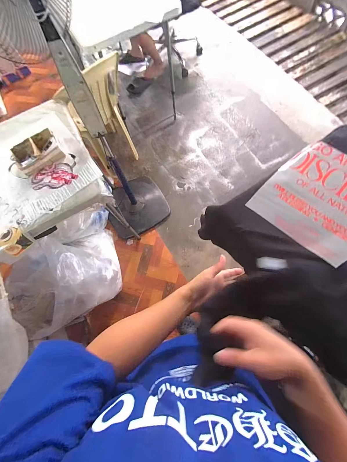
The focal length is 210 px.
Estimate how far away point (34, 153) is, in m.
0.835
